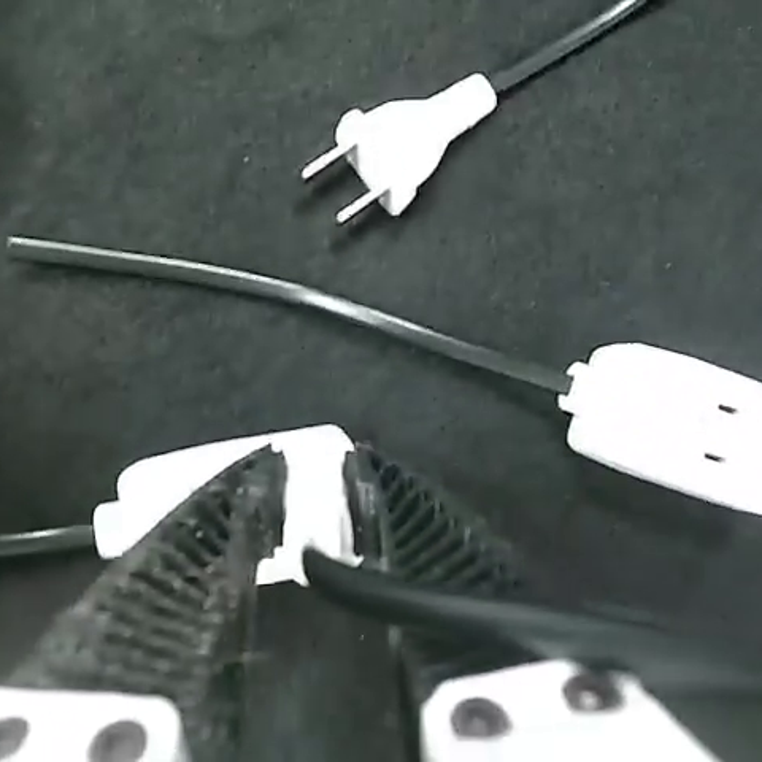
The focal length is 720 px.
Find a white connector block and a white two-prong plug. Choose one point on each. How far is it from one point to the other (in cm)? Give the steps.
White connector block: pixel (670, 419), depth ≈ 16.2 cm
White two-prong plug: pixel (396, 143), depth ≈ 16.2 cm
Gap across the image ≈ 8.7 cm
Depth gap = 16.2 − 16.2 = 0.0 cm
Total distance = √(gap across the image² + depth gap²) = √(8.7² + 0.0²) = 8.7 cm
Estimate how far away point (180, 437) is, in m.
0.167
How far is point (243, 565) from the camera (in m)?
0.100
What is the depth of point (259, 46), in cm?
17.1
